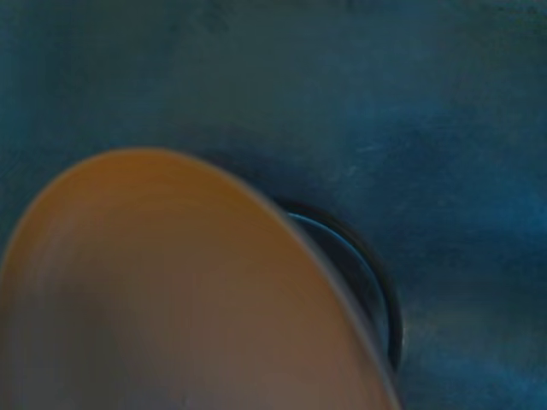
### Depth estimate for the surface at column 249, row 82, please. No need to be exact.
Looks like 223 mm.

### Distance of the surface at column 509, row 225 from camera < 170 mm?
nope

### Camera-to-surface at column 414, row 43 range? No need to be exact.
Roughly 211 mm.

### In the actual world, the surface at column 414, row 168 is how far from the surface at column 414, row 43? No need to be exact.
roughly 51 mm

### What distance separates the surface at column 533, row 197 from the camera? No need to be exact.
Around 210 mm.

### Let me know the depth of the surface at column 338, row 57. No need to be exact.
That's 216 mm.

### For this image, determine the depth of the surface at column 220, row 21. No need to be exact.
Roughly 222 mm.

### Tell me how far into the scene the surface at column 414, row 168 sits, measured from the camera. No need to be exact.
That's 216 mm.

